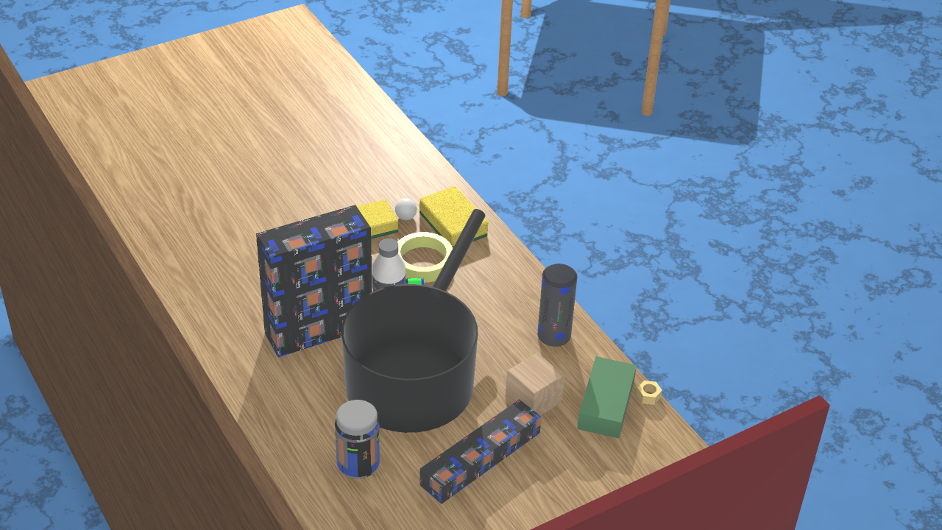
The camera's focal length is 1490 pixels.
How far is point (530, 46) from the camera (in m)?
4.07
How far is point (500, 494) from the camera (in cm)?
210.6
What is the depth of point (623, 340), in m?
3.23
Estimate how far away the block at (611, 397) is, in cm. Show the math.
True size ~ 6.5 cm
Endpoints: (585, 391), (628, 402)
Apparent size = sqrt((628 - 585)**2 + (402 - 391)**2) = 44 px
Depth = focal length * true size / apparent size = 1490 * 6.5 / 44 = 220.1 cm
